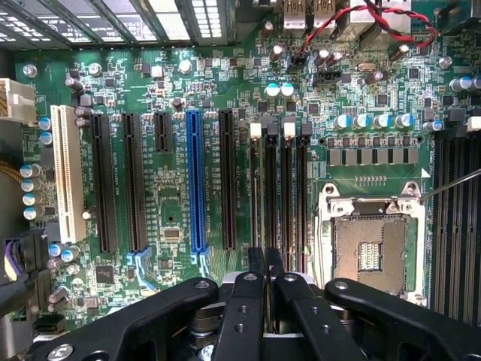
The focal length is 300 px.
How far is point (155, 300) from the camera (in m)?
0.098
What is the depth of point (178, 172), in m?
0.197
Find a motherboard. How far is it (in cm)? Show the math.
Location: (173, 159)
Endpoints: (23, 182), (434, 154)
Span in the image = sqrt((434 - 23)^2 + (182 - 154)^2) = 412 px
Actual span ≈ 27.0 cm
Depth = focal length * actual span / span in the image = 300 * 27.0 / 412 = 19.7 cm
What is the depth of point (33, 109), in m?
0.187
